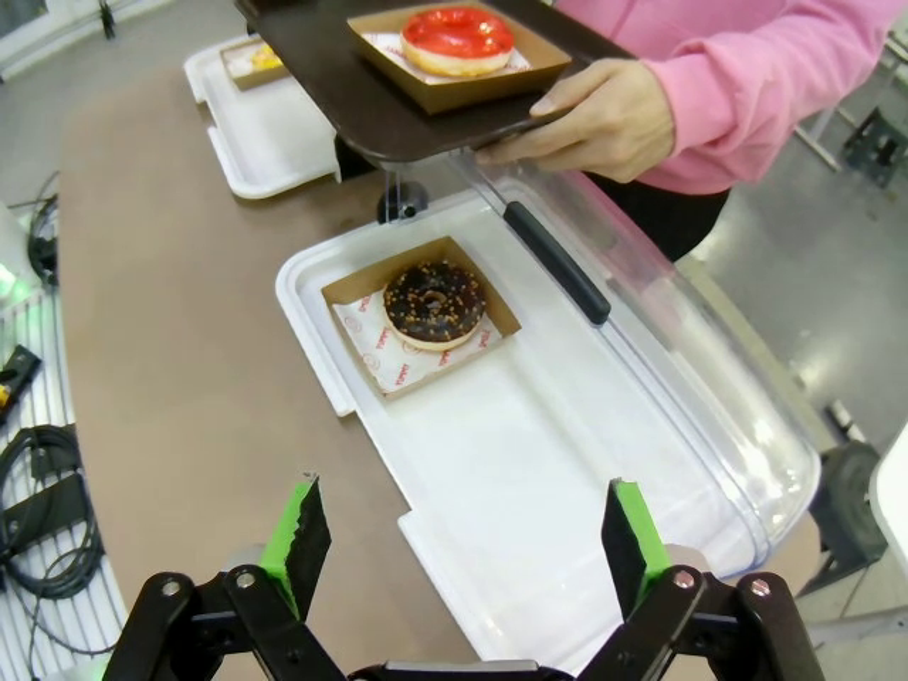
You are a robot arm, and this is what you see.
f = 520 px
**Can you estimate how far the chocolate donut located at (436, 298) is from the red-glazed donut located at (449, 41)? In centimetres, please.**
23.5 cm

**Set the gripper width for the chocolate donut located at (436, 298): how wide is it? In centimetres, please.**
9.2 cm

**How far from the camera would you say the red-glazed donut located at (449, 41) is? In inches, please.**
12.1 in

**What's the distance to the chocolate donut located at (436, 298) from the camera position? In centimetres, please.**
47.7 cm

